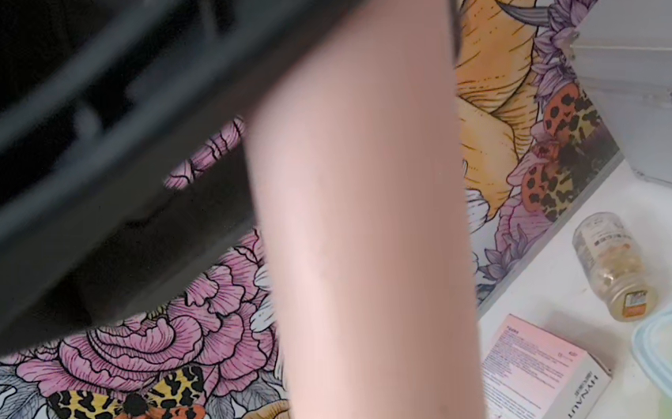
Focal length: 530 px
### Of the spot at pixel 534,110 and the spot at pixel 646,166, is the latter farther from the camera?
no

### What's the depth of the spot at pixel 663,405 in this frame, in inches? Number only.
13.8

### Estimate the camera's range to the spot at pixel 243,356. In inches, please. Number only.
23.2

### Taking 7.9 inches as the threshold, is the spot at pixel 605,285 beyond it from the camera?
yes

